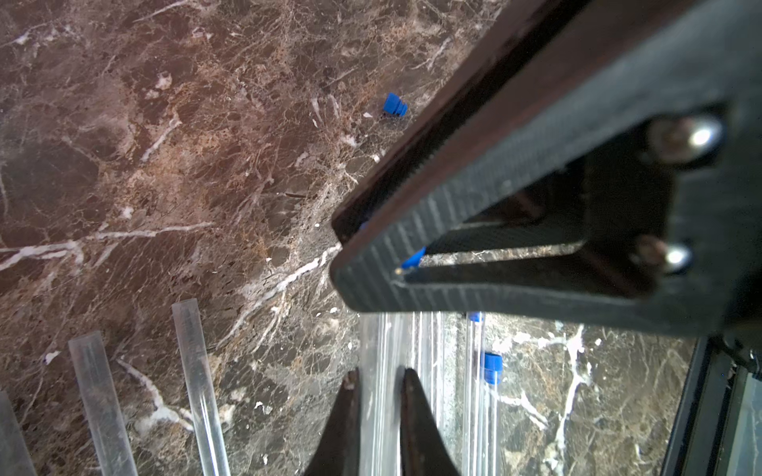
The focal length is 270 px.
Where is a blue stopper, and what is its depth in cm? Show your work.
Location: (493, 359)
Endpoints: (493, 353), (493, 384)
Apparent size = 384 − 353 = 31 px
Actual size ≈ 2.3 cm
Distance = focal length × actual size / apparent size = 270 × 2.3 / 31 = 20.0 cm
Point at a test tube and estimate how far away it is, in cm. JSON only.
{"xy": [85, 348], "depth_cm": 18.2}
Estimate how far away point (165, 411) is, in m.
0.183
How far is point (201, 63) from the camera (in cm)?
23.2
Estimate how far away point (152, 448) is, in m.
0.178
